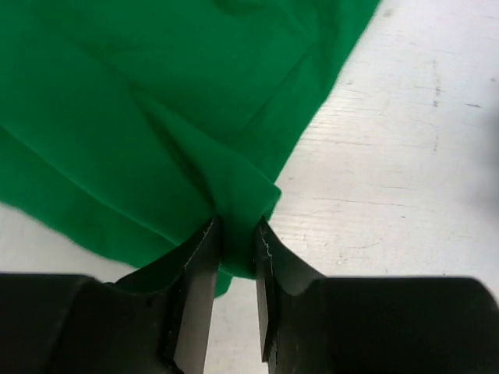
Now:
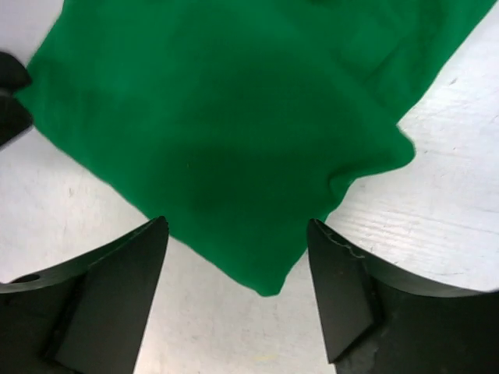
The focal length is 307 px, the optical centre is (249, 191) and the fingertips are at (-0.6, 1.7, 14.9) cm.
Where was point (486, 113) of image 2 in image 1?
[376, 107]
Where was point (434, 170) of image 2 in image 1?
[346, 158]
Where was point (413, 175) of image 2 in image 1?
[331, 164]
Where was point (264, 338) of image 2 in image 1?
[216, 345]
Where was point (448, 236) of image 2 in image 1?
[364, 213]
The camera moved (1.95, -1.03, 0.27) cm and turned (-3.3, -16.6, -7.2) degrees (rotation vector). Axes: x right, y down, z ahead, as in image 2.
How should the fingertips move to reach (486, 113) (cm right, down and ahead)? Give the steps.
Same point in image 1: (376, 107)
Lens distortion: small
With the camera's turn undone = (376, 107) rotated by (3.3, 16.6, 7.2) degrees = (516, 96)
Disparity in x = 516 - 486 = 30 px
Pixels from centre = 516 - 249 = 267 px
Depth = (focal length · move right - pixels from centre · move ahead) / disparity = (307 · 1.95 - 267 · 0.27) / 30 = (598.65 - 72.09) / 30 = 526.56 / 30 = 17.6 cm
Right of the camera ≈ 13.8 cm
Down from the camera ≈ -4.6 cm
From the fingertips = (right, down, depth) - fingertips = (13.8, -4.6, 17.6) - (-0.6, 1.7, 14.9) = (14.4, -6.3, 2.7) cm
Would the fingertips close on that exact spot? no
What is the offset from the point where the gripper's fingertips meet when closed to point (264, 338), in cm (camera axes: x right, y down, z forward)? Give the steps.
Same point in image 1: (216, 345)
Lens distortion: small
With the camera's turn undone = (216, 345) rotated by (3.3, 16.6, 7.2) degrees = (287, 324)
Disparity in x = 287 - 264 = 23 px
Pixels from centre = 287 - 249 = 38 px
Depth = (focal length · move right - pixels from centre · move ahead) / disparity = (307 · 1.95 - 38 · 0.27) / 23 = (598.65 - 10.26) / 23 = 588.39 / 23 = 25.6 cm
Right of the camera ≈ 1.3 cm
Down from the camera ≈ 12.4 cm
From the fingertips = (right, down, depth) - fingertips = (1.3, 12.4, 25.6) - (-0.6, 1.7, 14.9) = (1.9, 10.7, 10.7) cm
Would the fingertips close on that exact spot? no
